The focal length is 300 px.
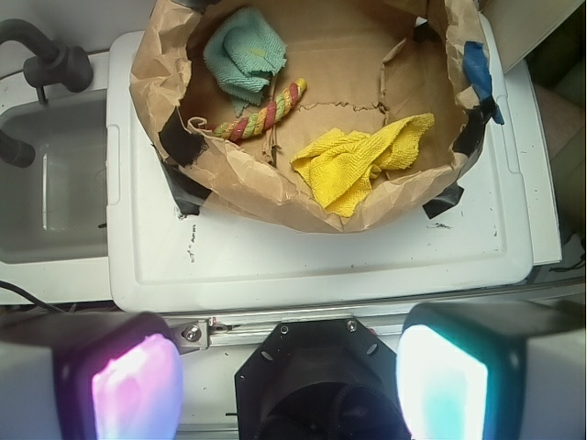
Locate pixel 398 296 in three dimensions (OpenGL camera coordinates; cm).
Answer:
(11.1, -6.7, -27.7)

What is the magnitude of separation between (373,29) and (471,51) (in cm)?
13.6

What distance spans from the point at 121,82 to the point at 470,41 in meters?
0.31

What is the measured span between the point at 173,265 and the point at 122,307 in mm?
65

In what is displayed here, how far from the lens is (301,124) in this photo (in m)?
0.29

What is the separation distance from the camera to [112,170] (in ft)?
0.96

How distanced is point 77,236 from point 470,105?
1.161ft

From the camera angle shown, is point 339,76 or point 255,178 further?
point 339,76

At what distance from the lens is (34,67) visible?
278 mm

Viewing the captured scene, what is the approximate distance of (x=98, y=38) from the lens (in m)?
0.30

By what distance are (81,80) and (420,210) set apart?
365 mm

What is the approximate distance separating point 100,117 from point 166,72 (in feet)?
0.50

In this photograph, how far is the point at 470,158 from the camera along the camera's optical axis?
0.16 meters

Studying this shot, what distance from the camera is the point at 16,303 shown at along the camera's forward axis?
290mm

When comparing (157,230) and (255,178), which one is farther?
(157,230)

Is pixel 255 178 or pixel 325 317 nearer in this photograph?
pixel 255 178

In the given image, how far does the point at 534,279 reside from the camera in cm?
27.6

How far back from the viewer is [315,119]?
288 millimetres

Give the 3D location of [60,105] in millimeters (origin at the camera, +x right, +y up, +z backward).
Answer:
(-235, 128, -308)

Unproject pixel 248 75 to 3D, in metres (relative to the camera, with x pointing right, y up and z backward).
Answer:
(-0.027, 0.130, -0.261)

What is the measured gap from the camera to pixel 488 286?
27.3 centimetres
